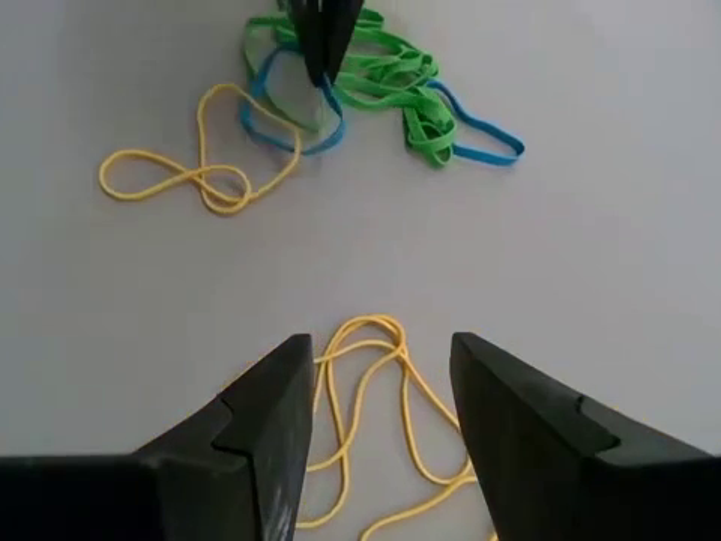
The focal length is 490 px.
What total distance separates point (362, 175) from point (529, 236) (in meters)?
0.099

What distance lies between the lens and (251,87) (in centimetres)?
26.0

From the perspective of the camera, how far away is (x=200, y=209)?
0.230 metres

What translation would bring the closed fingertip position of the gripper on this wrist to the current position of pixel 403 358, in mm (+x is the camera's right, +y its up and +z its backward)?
(14, -22, -120)

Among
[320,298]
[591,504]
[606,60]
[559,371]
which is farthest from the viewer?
[606,60]

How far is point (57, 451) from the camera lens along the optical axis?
0.594 ft

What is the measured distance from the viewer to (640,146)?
0.324 meters

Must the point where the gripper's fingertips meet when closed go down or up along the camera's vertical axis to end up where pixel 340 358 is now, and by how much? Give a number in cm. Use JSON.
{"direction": "down", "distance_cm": 2.1}

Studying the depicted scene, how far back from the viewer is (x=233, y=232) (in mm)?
230

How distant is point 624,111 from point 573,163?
0.066 m

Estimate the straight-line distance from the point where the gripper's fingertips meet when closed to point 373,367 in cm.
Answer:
11.7

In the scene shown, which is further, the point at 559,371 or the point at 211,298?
the point at 559,371

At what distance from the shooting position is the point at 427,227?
0.853 feet

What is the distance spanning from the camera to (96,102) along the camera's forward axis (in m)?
0.234

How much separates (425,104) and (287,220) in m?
0.106

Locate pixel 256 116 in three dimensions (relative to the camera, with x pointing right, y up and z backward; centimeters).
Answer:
(-5.5, 8.1, -25.5)

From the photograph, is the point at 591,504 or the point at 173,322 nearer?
the point at 591,504

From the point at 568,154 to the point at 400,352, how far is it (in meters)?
0.171

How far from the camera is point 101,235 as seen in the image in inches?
8.39

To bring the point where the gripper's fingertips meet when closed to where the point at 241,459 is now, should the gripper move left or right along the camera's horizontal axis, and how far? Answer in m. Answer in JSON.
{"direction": "left", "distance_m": 0.019}

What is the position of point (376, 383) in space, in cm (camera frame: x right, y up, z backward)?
(0.7, -5.2, -22.4)

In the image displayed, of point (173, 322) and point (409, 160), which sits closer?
point (173, 322)

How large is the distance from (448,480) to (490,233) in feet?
0.419

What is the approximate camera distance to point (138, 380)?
7.78 inches

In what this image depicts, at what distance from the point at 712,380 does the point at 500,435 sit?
0.261 meters

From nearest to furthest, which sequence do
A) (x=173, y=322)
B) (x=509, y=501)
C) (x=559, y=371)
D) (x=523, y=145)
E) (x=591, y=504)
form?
(x=591, y=504) → (x=509, y=501) → (x=173, y=322) → (x=559, y=371) → (x=523, y=145)

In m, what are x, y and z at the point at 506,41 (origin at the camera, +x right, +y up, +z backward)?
(0.095, 0.150, -0.324)
